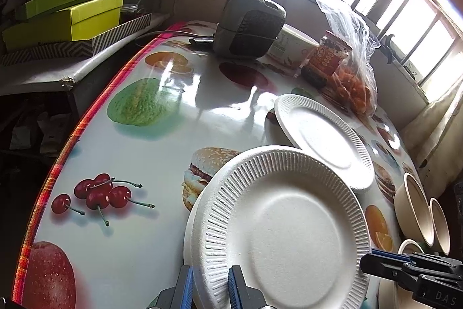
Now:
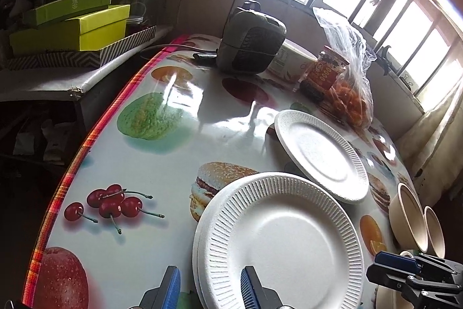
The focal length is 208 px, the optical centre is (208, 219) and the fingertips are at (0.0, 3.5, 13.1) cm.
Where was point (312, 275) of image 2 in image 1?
[319, 264]
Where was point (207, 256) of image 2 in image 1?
[202, 242]
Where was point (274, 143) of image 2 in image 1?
[274, 128]
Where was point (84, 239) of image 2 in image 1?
[71, 232]
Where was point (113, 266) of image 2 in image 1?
[100, 260]
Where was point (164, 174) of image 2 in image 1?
[155, 162]
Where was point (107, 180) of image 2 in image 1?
[95, 169]
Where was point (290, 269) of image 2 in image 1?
[295, 257]
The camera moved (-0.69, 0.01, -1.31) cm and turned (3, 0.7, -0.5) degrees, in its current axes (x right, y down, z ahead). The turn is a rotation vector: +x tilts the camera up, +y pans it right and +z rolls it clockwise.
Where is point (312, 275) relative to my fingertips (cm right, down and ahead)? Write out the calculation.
Same point in image 1: (319, 264)
Lens distortion: too large to triangulate
Depth ≈ 17.2 cm
Right of the camera ≈ 9.7 cm
Down from the camera ≈ 5.2 cm
From the fingertips = (right, down, depth) - fingertips = (9.7, 5.2, 17.2) - (0.0, 3.5, 13.1) = (9.7, 1.7, 4.1) cm
Between the fingers? no
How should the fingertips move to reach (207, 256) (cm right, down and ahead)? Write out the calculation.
Same point in image 1: (202, 242)
Lens distortion: small
Corrected for the turn = (202, 242) rotated by (-3, -0.7, 0.5) degrees = (199, 253)
Parallax in x = 199 - 207 = -8 px, too small to triangulate
Depth ≈ 14.6 cm
Right of the camera = (x - centre x) × depth / focal length = (207 - 208) × 14.6 / 208 = -0.1 cm
Down from the camera = (y - centre y) × depth / focal length = (256 - 219) × 14.6 / 208 = 2.6 cm
From the fingertips = (right, down, depth) - fingertips = (-0.1, 2.6, 14.6) - (0.0, 3.5, 13.1) = (-0.1, -0.9, 1.5) cm
Between the fingers? no
